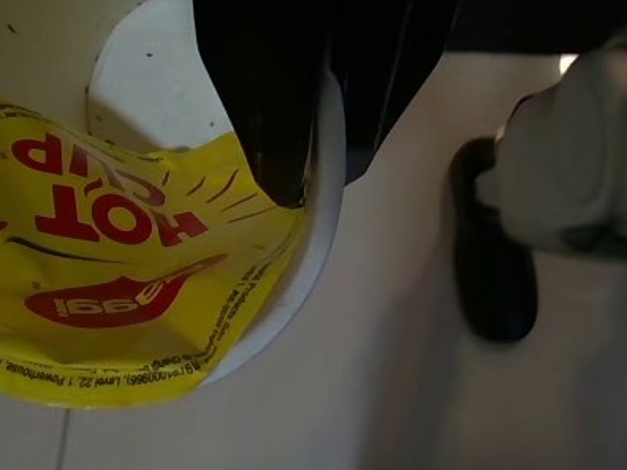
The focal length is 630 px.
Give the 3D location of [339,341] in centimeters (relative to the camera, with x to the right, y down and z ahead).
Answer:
(2.4, 10.2, 60.3)

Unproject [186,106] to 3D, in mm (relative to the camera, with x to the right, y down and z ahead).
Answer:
(-34, -34, 164)

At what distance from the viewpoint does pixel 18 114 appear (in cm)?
12.8

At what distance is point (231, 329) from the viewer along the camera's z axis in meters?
0.086

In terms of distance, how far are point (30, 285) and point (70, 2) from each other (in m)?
0.079

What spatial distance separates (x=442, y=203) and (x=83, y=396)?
57.9 centimetres

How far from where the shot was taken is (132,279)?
11.3 centimetres

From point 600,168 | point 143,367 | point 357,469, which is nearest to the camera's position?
point 143,367

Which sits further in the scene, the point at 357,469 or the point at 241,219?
the point at 357,469

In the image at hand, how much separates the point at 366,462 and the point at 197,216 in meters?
0.503

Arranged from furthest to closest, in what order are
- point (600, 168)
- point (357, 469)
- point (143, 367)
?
point (357, 469) > point (600, 168) > point (143, 367)

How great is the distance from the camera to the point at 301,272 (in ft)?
0.278

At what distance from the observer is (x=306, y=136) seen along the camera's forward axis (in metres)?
0.083

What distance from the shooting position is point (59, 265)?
108mm

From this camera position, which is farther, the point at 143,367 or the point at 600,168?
the point at 600,168

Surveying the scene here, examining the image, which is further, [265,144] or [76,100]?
[76,100]

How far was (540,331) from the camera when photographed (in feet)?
1.979

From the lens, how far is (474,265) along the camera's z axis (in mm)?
602

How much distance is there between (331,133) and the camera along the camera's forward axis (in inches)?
3.07

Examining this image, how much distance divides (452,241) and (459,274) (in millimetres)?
35

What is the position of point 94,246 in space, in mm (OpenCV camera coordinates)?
(-42, 2, 117)

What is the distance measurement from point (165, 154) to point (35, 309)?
0.225 feet
